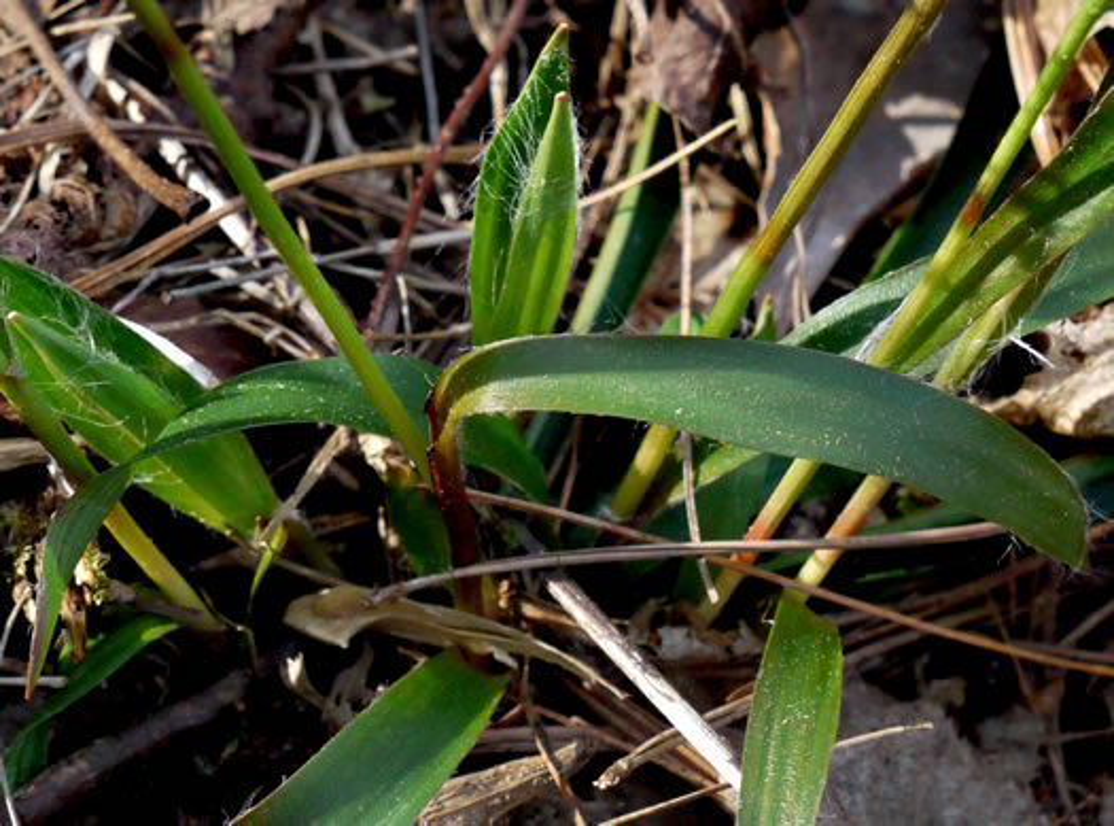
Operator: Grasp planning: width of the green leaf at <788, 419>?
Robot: ~0.7cm.
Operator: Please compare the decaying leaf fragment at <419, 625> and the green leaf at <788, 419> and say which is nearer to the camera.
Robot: The green leaf.
